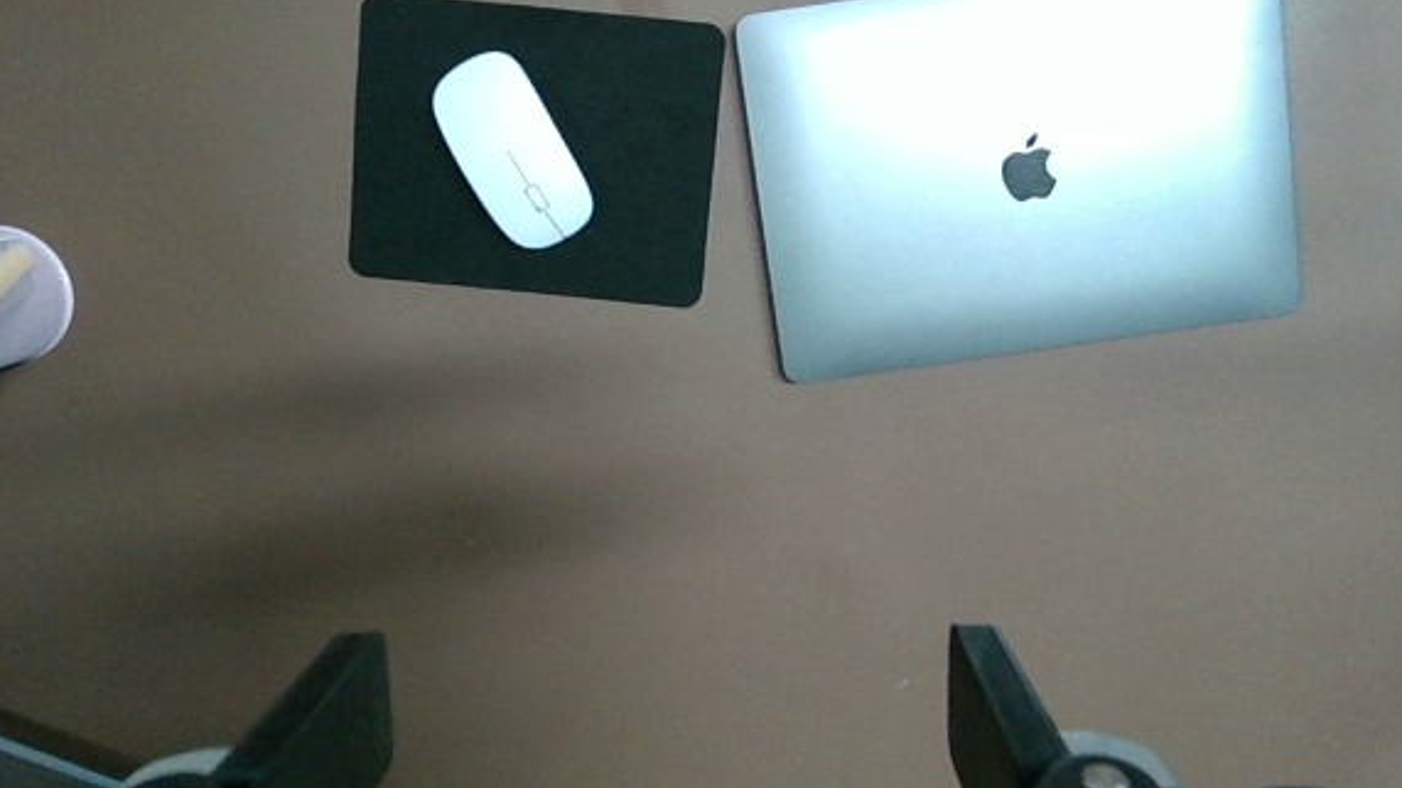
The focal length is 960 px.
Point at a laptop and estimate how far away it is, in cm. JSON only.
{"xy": [1017, 163], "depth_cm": 53.8}
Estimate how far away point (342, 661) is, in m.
0.137
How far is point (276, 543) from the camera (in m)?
0.575
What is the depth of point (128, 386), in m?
0.563
